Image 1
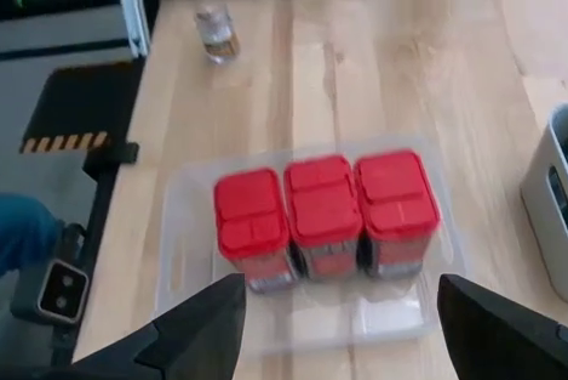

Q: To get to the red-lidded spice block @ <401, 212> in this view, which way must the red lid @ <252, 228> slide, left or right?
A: Right.
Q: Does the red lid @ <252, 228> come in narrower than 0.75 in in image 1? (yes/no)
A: No.
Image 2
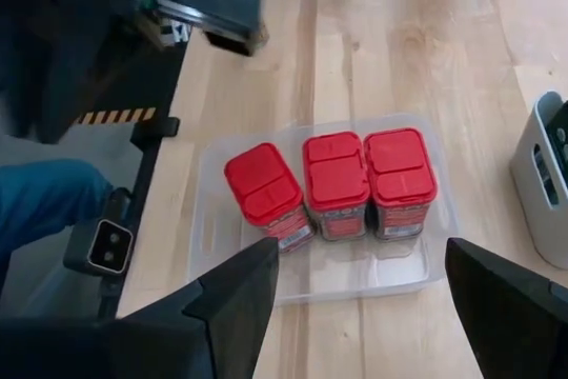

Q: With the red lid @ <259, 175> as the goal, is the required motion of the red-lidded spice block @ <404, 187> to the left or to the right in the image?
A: Left.
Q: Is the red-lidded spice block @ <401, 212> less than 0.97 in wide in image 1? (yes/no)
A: No.
